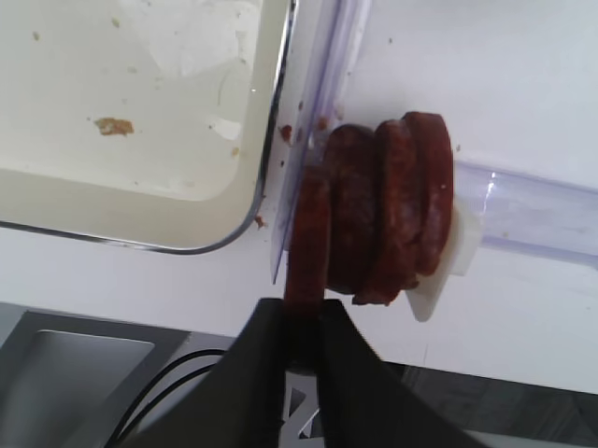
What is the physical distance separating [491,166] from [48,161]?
17.5cm

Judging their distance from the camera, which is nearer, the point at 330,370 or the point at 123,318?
the point at 330,370

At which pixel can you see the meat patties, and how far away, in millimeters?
[383,210], 128 millimeters

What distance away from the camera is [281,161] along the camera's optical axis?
0.599 ft

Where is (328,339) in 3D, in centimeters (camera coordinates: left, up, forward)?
(-0.6, -2.7, 9.5)

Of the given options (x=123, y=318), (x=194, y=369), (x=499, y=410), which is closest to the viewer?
(x=123, y=318)

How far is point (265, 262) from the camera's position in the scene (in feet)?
0.673

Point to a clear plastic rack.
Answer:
(523,210)

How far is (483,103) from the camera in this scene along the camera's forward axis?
17.3cm

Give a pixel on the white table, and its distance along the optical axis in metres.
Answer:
(523, 75), 0.169 metres

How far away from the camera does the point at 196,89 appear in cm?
16.7

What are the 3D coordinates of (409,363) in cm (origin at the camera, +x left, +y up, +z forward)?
(-5.6, -7.9, 23.6)

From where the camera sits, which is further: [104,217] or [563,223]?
[563,223]

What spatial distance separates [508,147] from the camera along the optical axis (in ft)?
0.596

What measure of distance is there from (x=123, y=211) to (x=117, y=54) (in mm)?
58

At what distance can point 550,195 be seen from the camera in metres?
0.192

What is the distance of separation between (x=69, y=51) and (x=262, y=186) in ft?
0.268

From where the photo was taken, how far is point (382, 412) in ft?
0.229

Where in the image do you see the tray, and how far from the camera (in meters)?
(187, 121), 0.172 meters

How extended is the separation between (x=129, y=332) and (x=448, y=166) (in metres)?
0.397

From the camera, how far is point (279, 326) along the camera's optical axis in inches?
4.03
